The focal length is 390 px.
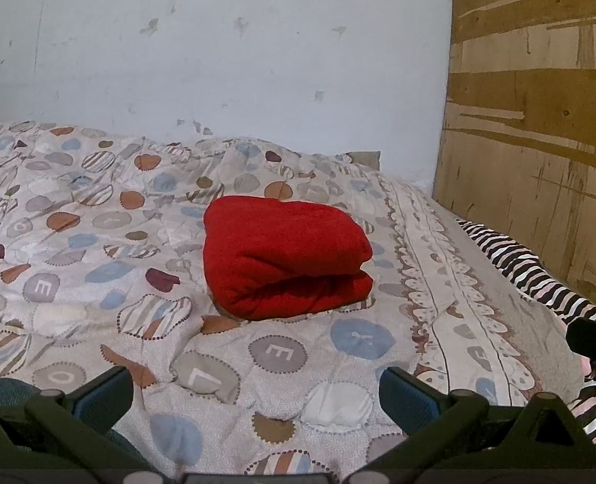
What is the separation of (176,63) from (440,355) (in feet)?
5.427

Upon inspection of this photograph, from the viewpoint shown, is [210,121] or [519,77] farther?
[210,121]

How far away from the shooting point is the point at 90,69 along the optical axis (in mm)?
1494

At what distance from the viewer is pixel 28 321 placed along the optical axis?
35.3 centimetres

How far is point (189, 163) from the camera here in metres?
0.815

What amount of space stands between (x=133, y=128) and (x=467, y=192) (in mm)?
1499

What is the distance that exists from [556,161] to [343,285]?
95.1cm

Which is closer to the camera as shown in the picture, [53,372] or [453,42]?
[53,372]

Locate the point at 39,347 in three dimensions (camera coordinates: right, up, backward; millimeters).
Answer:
(-251, -99, -305)

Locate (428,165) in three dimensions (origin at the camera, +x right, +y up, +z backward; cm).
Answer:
(64.7, 38.3, -180.9)

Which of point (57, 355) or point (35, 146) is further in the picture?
point (35, 146)

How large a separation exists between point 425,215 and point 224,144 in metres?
0.550

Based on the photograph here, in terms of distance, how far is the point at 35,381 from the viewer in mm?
258

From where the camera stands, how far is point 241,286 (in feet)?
1.297

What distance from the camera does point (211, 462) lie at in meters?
0.249

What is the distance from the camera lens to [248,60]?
1.585m

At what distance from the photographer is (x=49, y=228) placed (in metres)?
0.556

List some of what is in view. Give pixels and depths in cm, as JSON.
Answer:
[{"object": "thick red fleece garment", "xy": [286, 257], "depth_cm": 39.9}]
